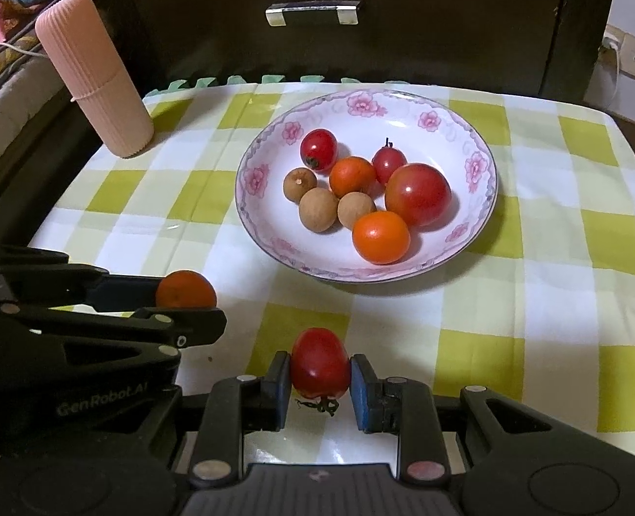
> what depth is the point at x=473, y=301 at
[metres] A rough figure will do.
roughly 0.21 m
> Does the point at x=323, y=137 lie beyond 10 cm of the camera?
yes
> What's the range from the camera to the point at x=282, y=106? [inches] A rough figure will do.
roughly 13 in
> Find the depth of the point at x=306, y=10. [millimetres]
roughly 284 mm
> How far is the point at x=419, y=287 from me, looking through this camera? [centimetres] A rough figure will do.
roughly 23 cm
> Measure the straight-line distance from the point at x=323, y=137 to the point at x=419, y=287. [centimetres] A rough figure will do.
roughly 13 cm
